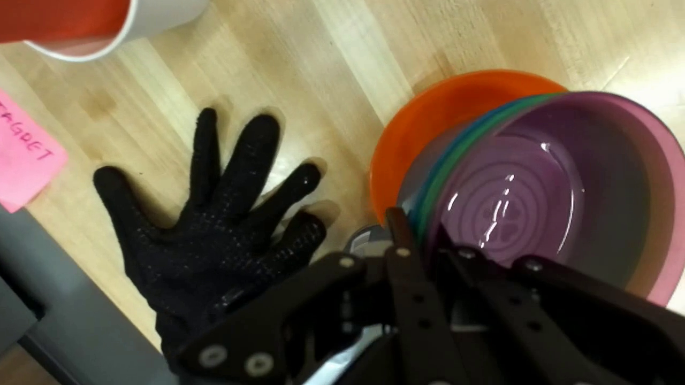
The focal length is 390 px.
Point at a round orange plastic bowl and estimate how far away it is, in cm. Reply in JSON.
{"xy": [472, 92], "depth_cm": 21.8}
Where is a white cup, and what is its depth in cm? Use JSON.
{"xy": [155, 15], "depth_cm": 19.0}
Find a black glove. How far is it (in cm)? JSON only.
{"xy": [203, 263], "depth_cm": 30.0}
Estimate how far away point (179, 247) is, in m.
0.300
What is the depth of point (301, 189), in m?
0.266
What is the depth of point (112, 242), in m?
0.346
